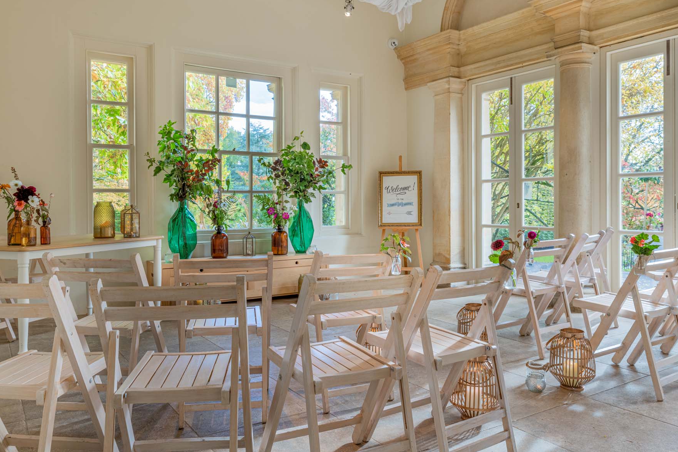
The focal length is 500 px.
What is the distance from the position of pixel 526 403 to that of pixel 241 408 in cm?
159

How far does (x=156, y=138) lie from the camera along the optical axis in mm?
5536

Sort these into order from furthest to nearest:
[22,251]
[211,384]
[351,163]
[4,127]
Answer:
[351,163] → [4,127] → [22,251] → [211,384]

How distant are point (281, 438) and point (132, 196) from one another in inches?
164

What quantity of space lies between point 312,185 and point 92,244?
265cm

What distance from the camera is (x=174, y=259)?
2.68 metres

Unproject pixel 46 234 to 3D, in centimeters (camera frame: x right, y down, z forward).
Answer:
(-222, 6, 385)

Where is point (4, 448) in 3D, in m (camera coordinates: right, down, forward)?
(-1.38, 0.92, 2.11)

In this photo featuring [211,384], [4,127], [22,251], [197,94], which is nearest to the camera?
[211,384]

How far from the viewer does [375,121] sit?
7078 millimetres

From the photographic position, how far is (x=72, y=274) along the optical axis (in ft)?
7.92

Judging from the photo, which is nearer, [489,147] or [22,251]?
[22,251]

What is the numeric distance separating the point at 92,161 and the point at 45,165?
0.45 metres

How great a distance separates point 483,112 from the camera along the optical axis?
6492 millimetres

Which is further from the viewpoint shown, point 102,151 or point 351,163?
point 351,163

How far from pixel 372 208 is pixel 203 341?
139 inches

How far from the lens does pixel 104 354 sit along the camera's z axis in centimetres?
215

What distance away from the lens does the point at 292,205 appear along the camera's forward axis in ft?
20.9

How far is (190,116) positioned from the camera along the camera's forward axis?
583 cm

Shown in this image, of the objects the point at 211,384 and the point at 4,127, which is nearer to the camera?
the point at 211,384

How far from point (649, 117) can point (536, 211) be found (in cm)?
151

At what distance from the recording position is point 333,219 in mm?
6884

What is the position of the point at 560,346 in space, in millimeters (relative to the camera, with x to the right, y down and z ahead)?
(1309, 713, 2973)
